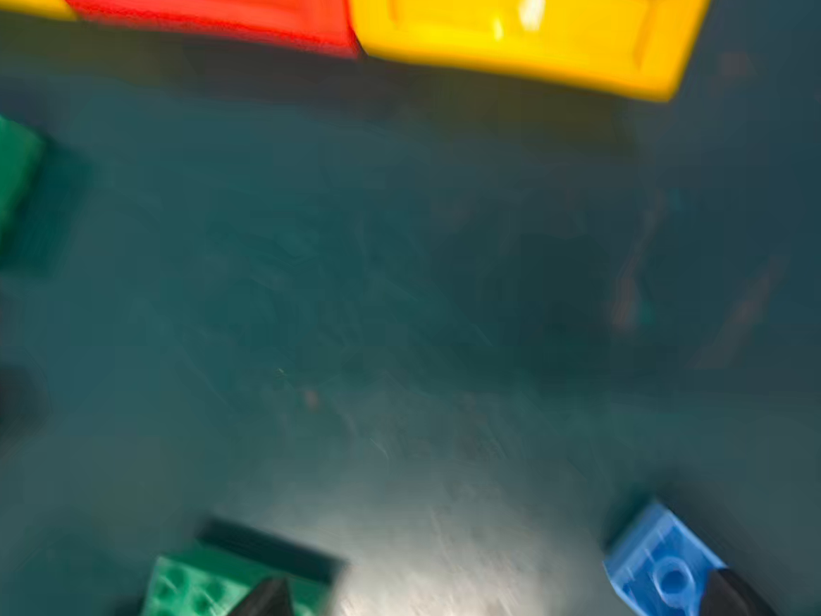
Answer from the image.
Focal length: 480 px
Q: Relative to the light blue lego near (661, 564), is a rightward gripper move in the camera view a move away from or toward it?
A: toward
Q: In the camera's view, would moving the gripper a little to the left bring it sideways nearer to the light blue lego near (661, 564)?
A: no
